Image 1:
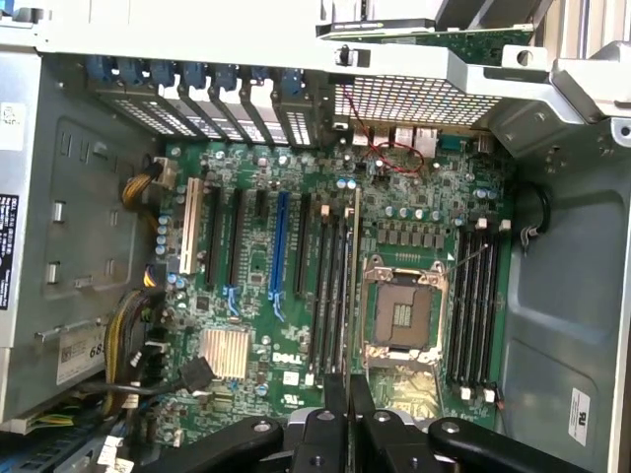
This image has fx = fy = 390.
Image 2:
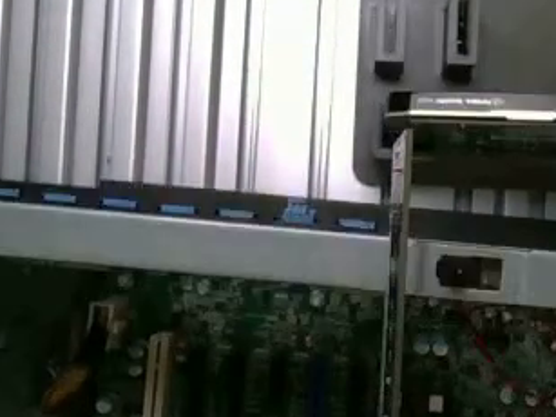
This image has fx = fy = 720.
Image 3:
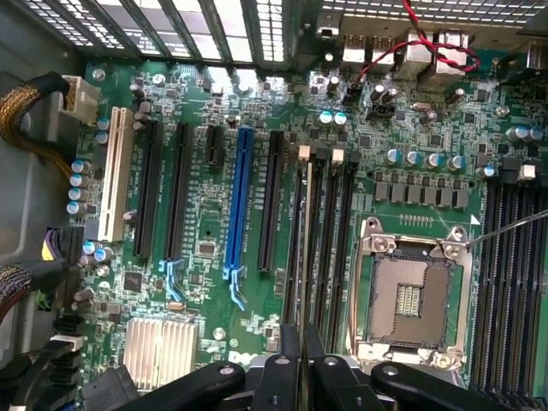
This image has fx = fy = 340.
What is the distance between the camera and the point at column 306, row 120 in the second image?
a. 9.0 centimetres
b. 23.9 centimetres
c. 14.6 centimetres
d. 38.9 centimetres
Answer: d
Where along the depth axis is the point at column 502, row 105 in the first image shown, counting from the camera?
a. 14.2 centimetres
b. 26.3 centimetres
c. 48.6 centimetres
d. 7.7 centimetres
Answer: b
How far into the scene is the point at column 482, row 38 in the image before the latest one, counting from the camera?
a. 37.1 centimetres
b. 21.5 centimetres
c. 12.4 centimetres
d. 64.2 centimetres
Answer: a
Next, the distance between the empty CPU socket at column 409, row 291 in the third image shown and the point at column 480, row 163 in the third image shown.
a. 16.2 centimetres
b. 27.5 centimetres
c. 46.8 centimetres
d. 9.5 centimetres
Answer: d
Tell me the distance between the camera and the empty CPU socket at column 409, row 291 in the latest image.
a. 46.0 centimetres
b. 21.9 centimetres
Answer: b
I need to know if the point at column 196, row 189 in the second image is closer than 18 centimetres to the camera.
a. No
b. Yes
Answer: a
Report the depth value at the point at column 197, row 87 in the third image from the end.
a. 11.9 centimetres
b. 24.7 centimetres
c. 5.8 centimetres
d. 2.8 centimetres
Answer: b
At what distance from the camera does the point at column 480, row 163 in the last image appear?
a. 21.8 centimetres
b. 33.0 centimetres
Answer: a
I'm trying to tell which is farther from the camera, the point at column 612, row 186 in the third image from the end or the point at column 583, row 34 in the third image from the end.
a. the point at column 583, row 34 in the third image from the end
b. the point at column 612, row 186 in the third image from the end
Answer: a
